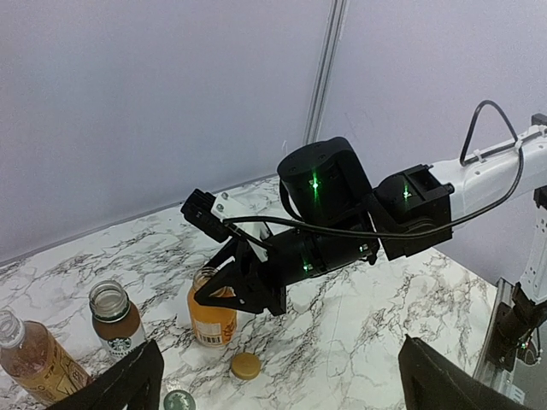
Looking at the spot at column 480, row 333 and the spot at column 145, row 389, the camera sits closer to the spot at column 145, row 389.
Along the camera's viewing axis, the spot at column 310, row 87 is 33 inches out.
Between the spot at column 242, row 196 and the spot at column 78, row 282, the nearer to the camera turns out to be the spot at column 78, row 282.
